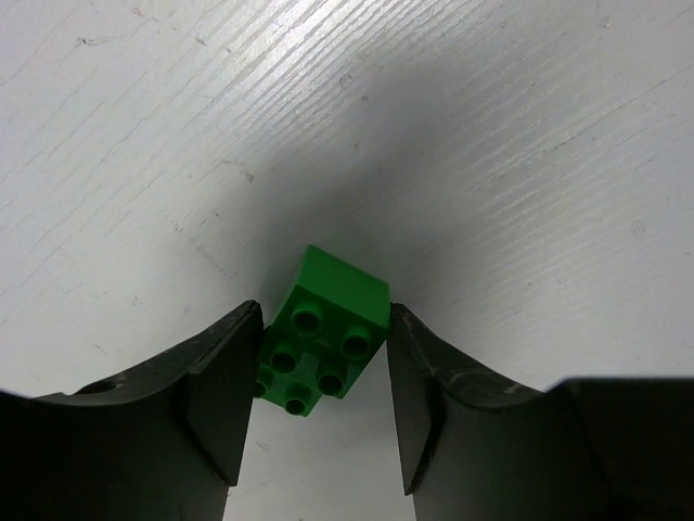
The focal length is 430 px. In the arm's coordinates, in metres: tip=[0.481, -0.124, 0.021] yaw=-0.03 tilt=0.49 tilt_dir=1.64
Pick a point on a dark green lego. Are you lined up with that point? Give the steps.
Dark green lego: pixel (328, 345)
Where the gripper would land: (323, 312)
Offset right in the image: about 0.003 m
Offset up in the image: about 0.001 m
Image right, in the arm's axes = (cos(yaw), sin(yaw)) = (cos(-0.03), sin(-0.03)) = (1.000, -0.030)
Image up, in the arm's axes = (-sin(yaw), cos(yaw)) = (0.030, 1.000)
Move = offset right * image right + offset up * image up = 0.003 * (1.000, -0.030) + 0.001 * (0.030, 1.000) = (0.003, 0.001) m
New position = tip + move = (0.481, -0.124) + (0.003, 0.001) = (0.484, -0.123) m
Length of the move = sqrt(0.003^2 + 0.001^2) = 0.003 m
Lined up (within 0.02 m)? 0.003 < 0.02, so yes
